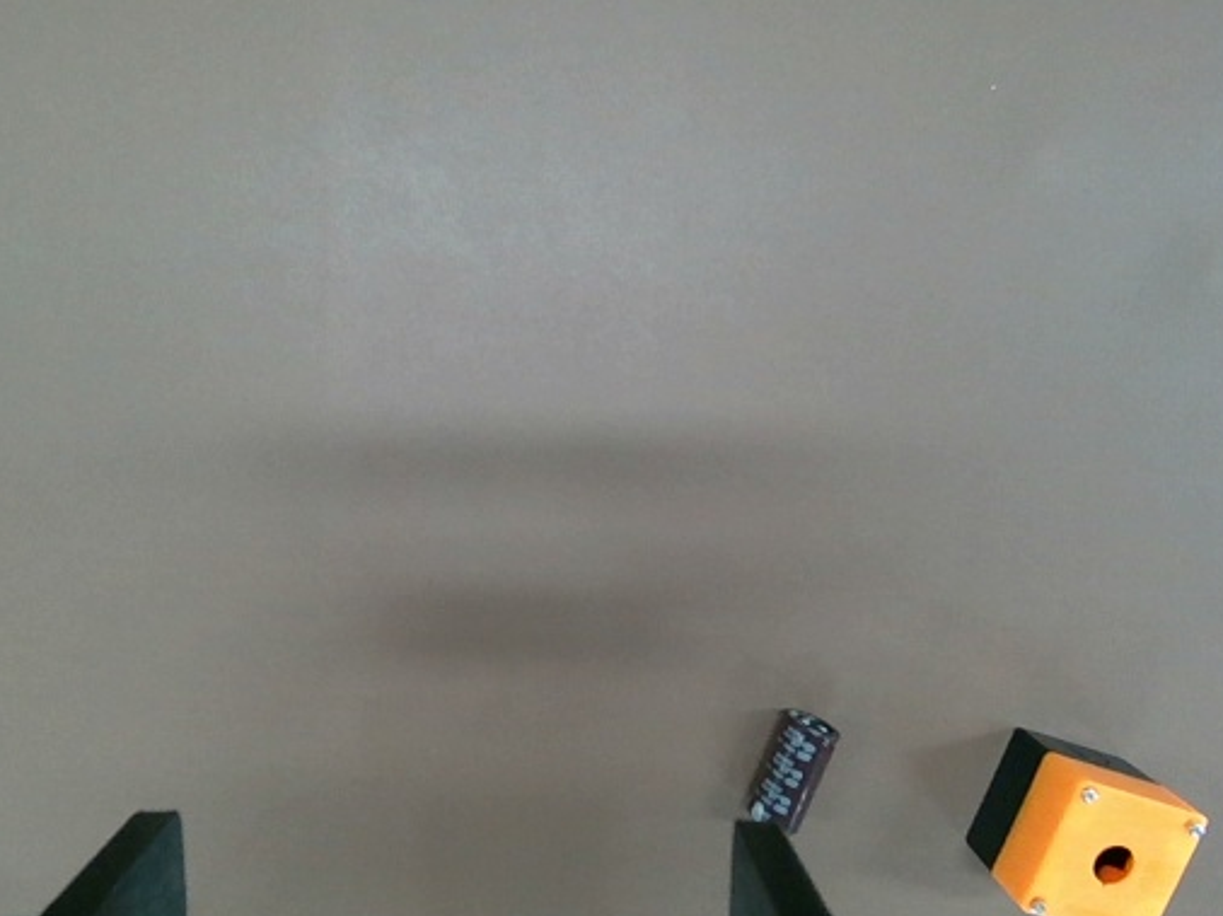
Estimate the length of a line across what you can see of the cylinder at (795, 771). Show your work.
True span ~ 3.3 cm
Edge pixels: (762, 758), (820, 782)
Span in the image = sqrt((820 - 762)**2 + (782 - 758)**2) = 63 px
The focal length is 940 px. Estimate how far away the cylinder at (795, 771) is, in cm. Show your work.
Depth = focal length * true span / span in the image = 940 * 3.3 / 63 = 49.2 cm
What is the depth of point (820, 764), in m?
0.496
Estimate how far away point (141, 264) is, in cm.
46.7
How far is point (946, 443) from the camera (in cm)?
48.8
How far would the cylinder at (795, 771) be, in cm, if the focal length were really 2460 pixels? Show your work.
Depth = focal length * true span / span in the image = 2460 * 3.3 / 63 = 128.9 cm
